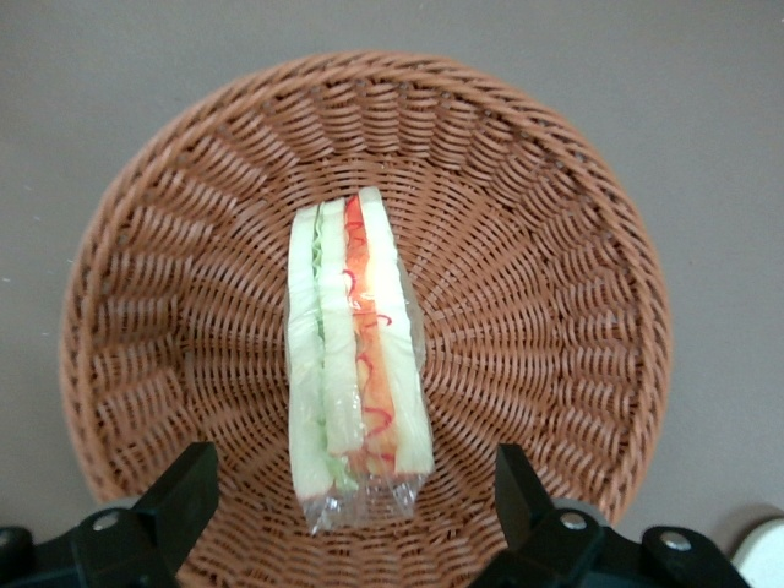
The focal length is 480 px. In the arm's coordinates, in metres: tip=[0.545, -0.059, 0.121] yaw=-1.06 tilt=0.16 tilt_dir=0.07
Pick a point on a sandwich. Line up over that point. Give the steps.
Sandwich: at (357, 366)
Going straight down, the gripper lands at: (360, 452)
Gap right in the image: about 0.000 m
Gap up in the image: about 0.028 m
Image right, in the arm's axes = (cos(yaw), sin(yaw)) = (cos(-1.06), sin(-1.06)) = (0.489, -0.872)
Image up, in the arm's axes = (-sin(yaw), cos(yaw)) = (0.872, 0.489)
Move = gap right * image right + gap up * image up = 0.000 * (0.489, -0.872) + 0.028 * (0.872, 0.489) = (0.024, 0.014) m
Target = tip + move = (0.545, -0.059) + (0.024, 0.014) = (0.569, -0.045) m
Length of the move = sqrt(0.024^2 + 0.014^2) = 0.028 m
Already lined up (within 0.02 m)? 0.028 >= 0.02, so no
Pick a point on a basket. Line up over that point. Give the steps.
Basket: at (576, 306)
Going straight down, the gripper lands at: (360, 452)
Gap right in the image: about 0.122 m
Gap up in the image: about 0.045 m
Image right, in the arm's axes = (cos(yaw), sin(yaw)) = (cos(-1.06), sin(-1.06)) = (0.489, -0.872)
Image up, in the arm's axes = (-sin(yaw), cos(yaw)) = (0.872, 0.489)
Move = gap right * image right + gap up * image up = 0.122 * (0.489, -0.872) + 0.045 * (0.872, 0.489) = (0.099, -0.084) m
Target = tip + move = (0.545, -0.059) + (0.099, -0.084) = (0.644, -0.143) m
Length of the move = sqrt(0.099^2 + (-0.084)^2) = 0.130 m
Already lined up (within 0.02 m)? 0.130 >= 0.02, so no
